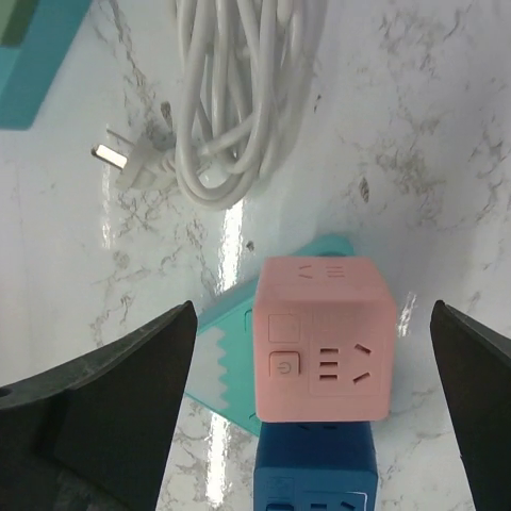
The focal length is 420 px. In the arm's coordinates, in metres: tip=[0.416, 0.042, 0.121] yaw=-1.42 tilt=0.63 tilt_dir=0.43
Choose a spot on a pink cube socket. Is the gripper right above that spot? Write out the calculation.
Pink cube socket: at (325, 313)
Where the gripper would land: (325, 289)
Offset right in the image ≈ 0.002 m
Offset up in the image ≈ -0.007 m
Image right, in the arm's axes = (cos(yaw), sin(yaw)) = (cos(-1.42), sin(-1.42)) = (0.150, -0.989)
Image up, in the arm's axes = (-sin(yaw), cos(yaw)) = (0.989, 0.150)
Move = offset right × image right + offset up × image up = 0.002 × (0.150, -0.989) + (-0.007) × (0.989, 0.150) = (-0.007, -0.003) m
Target = tip + move = (0.416, 0.042) + (-0.007, -0.003) = (0.409, 0.039) m
Length of the move = √((-0.007)² + (-0.003)²) = 0.008 m
Lined up (within 0.02 m)? 0.008 < 0.02, so yes
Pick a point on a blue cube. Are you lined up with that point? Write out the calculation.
Blue cube: at (313, 465)
Where the gripper would land: (325, 289)
Offset right in the image ≈ -0.005 m
Offset up in the image ≈ -0.086 m
Image right, in the arm's axes = (cos(yaw), sin(yaw)) = (cos(-1.42), sin(-1.42)) = (0.150, -0.989)
Image up, in the arm's axes = (-sin(yaw), cos(yaw)) = (0.989, 0.150)
Move = offset right × image right + offset up × image up = -0.005 × (0.150, -0.989) + (-0.086) × (0.989, 0.150) = (-0.086, -0.008) m
Target = tip + move = (0.416, 0.042) + (-0.086, -0.008) = (0.330, 0.034) m
Length of the move = √((-0.086)² + (-0.008)²) = 0.086 m
Lined up (within 0.02 m)? 0.086 ≥ 0.02, so no
